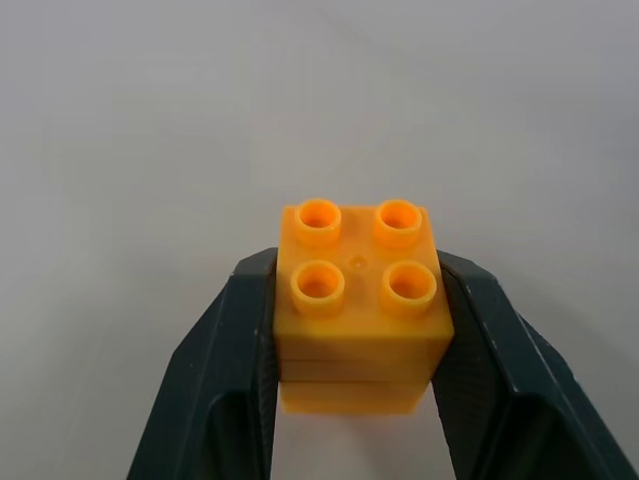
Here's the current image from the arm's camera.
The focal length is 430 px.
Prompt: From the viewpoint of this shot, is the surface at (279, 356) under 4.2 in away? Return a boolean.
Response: true

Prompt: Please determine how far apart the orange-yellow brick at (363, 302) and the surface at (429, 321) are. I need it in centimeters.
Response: 1.2 cm

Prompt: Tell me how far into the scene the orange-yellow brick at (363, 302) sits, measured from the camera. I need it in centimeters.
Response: 7.7 cm

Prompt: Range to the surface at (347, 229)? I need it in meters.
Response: 0.089 m

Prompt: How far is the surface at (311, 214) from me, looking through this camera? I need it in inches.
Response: 3.5 in

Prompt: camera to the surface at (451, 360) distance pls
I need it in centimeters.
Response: 7.5 cm

